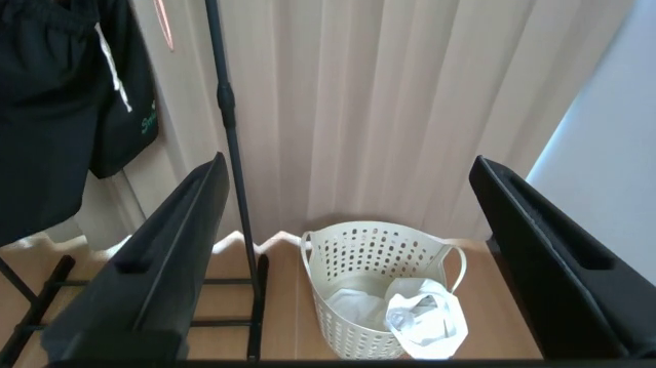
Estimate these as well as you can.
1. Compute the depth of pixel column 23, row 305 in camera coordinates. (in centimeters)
109.0
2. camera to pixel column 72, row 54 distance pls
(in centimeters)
56.8
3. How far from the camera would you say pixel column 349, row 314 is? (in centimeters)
111.5
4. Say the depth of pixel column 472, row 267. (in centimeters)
134.8
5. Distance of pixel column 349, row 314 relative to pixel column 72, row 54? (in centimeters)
100.8
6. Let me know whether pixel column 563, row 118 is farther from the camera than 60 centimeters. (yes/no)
yes
